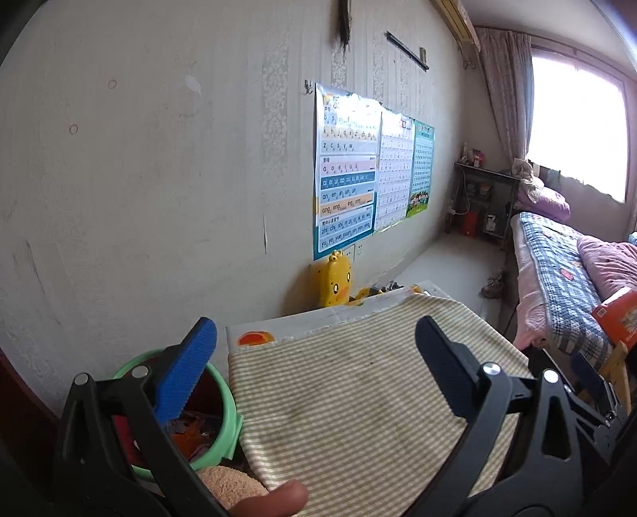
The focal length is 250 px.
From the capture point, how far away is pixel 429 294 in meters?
0.57

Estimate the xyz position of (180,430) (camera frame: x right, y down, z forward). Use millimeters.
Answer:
(-250, 330, 305)

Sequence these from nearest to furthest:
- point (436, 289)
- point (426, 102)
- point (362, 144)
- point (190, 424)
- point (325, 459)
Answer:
point (325, 459), point (190, 424), point (436, 289), point (362, 144), point (426, 102)

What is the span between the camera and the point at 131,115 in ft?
1.02

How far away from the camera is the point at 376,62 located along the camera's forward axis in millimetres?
766

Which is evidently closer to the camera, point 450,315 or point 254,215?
point 450,315

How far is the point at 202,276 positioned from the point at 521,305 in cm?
96.5

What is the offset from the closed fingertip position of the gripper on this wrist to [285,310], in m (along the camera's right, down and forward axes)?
(-0.107, 0.171, 0.694)

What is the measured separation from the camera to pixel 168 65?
1.036 feet

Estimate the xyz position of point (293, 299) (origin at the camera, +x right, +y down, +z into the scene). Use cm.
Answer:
(-8.1, 17.2, 84.0)

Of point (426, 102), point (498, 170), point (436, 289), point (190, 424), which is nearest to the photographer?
point (190, 424)

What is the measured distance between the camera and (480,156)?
81.80 inches

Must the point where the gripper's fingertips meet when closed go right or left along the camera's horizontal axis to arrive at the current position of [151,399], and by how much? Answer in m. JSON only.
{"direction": "left", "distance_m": 0.056}

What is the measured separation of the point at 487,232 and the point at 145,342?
8.969ft

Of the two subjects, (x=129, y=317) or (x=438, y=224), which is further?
(x=438, y=224)

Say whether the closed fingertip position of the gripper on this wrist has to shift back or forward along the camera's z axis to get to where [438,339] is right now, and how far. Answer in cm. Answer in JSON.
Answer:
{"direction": "back", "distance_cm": 4.6}

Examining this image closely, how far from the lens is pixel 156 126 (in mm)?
360

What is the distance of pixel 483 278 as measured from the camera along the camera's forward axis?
1.49 m

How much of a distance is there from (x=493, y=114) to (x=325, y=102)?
7.906 feet

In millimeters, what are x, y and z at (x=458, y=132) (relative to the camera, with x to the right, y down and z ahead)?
(1391, -1157, 1911)

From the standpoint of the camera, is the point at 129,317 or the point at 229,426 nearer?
the point at 229,426

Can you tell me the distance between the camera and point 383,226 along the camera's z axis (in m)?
1.18

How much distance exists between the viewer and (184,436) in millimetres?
295

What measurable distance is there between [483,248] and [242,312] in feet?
7.31

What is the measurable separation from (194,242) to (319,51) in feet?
2.16

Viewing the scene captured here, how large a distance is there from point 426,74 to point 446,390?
5.488ft

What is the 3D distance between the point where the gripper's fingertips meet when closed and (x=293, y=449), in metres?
0.26
